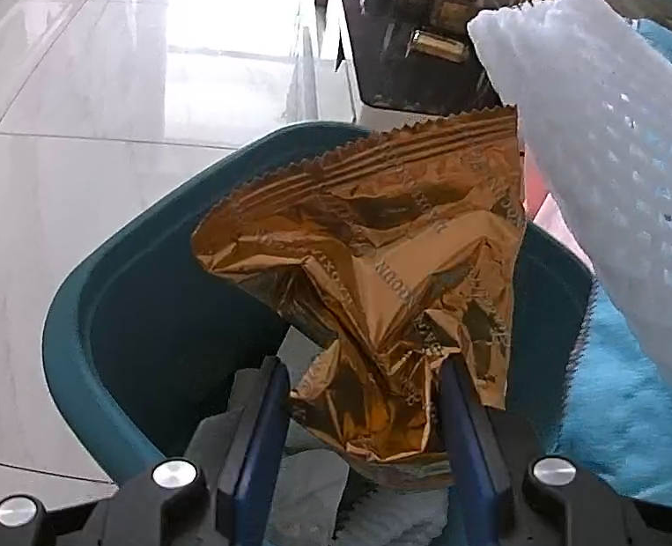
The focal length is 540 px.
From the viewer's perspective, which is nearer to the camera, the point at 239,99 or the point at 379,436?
the point at 379,436

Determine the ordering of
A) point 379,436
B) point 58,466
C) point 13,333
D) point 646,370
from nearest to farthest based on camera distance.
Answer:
point 379,436 → point 646,370 → point 58,466 → point 13,333

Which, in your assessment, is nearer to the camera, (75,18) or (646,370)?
(646,370)

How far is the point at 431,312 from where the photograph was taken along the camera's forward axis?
0.121 metres

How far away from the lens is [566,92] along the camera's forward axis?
5.24 inches

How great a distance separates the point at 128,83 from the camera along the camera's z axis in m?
1.370

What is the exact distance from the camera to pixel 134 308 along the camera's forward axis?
0.704 feet

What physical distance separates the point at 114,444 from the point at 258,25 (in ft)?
5.930

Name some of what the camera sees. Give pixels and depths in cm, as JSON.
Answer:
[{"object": "teal bin", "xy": [112, 334], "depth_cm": 20.3}, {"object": "crumpled gold foil wrapper", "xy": [385, 272], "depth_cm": 12.2}, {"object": "cluttered low table", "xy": [429, 17], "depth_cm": 97.7}]

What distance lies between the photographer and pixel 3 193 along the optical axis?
103.3 centimetres

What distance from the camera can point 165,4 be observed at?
1.705 meters

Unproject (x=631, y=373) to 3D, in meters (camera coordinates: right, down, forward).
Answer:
(0.091, 0.033, 0.149)

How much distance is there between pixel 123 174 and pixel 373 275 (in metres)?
1.154

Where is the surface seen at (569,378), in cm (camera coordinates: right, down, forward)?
(7.8, 3.7, 17.0)

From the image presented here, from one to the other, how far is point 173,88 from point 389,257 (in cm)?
144.2

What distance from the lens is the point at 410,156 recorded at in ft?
0.400

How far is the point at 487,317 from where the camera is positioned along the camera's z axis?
12.5cm

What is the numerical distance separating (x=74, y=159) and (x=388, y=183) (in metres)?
1.219
